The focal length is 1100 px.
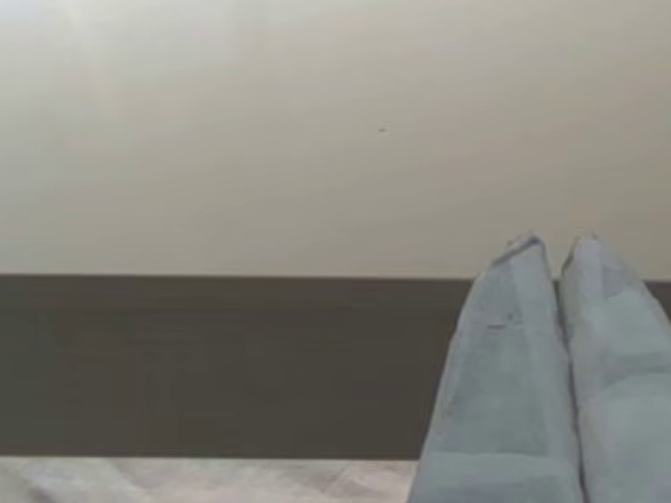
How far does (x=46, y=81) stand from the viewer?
19.57 inches

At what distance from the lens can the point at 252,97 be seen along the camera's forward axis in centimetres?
47.8

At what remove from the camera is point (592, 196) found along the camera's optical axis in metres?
0.408

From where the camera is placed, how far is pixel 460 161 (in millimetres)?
432

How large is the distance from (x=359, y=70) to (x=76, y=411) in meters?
0.187

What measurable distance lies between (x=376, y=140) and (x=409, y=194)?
0.040 m

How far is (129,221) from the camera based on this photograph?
41.2cm

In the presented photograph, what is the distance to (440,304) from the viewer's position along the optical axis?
1.255ft

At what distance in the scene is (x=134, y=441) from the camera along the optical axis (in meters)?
0.443

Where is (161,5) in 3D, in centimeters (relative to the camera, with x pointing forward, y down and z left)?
(54.9, -11.5, 8.0)

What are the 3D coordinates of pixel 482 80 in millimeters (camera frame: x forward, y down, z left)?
(479, -73, -64)

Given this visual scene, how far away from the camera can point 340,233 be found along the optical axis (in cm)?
39.8

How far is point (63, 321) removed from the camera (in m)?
0.404

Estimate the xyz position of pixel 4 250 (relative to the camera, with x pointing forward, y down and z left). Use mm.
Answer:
(403, 1, 114)
